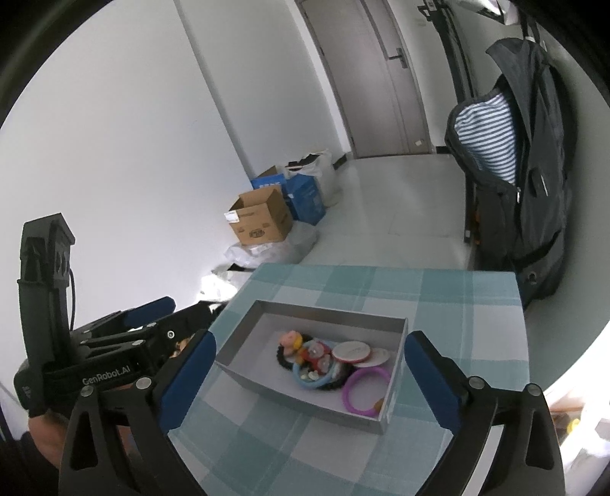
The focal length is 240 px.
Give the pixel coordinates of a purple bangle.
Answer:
(366, 389)

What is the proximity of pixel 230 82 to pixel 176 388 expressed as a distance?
62.32 inches

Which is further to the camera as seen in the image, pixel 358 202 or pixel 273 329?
pixel 358 202

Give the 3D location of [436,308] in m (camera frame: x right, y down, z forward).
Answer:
(0.155, 0.053, 0.259)

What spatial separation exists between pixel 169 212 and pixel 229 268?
445mm

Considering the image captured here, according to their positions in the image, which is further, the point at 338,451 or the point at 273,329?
the point at 273,329

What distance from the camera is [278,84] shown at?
1.387m

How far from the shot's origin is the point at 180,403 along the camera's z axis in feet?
0.201

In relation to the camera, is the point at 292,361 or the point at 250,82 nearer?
the point at 292,361

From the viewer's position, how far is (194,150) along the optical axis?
959 mm

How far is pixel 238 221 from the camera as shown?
1.108 meters

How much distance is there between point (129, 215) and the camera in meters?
0.754

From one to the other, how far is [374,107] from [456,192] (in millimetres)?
1291

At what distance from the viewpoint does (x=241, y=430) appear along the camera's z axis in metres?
0.208

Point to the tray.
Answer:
[328, 311]

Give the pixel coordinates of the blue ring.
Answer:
(313, 378)

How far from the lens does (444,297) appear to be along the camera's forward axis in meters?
0.265

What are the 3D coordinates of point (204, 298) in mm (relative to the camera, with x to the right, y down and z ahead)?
(-531, 167, 1077)

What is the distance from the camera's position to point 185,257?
1.007 m

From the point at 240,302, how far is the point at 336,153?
7.184ft
